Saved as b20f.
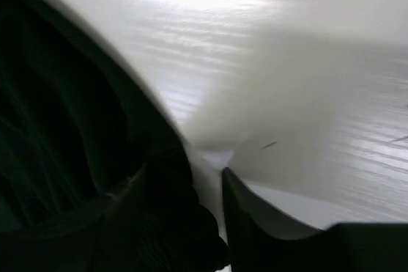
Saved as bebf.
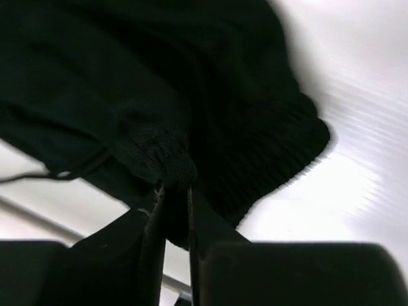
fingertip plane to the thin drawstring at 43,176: 10 centimeters
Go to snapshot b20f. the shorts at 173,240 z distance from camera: 17 centimeters
